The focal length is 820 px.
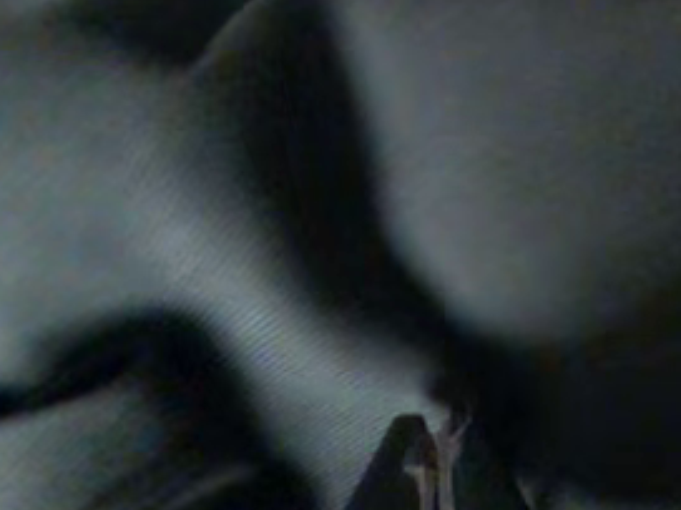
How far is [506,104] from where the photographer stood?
10.9cm

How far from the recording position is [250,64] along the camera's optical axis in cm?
12.7

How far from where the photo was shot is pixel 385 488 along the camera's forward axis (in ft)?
0.247

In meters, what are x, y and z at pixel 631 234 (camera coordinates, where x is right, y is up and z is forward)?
(0.038, 0.003, 0.102)

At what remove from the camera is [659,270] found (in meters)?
0.101

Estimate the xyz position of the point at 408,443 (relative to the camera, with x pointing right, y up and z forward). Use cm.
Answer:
(0.7, -1.9, 8.5)

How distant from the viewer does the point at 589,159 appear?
0.340ft

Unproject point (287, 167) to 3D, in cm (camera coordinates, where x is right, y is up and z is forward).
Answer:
(-0.8, 1.4, 12.6)

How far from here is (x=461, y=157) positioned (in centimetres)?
11.3

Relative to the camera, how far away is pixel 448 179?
115 millimetres

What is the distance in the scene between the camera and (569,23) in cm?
10.3

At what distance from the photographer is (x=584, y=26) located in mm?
102

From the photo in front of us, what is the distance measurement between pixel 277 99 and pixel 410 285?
0.114ft
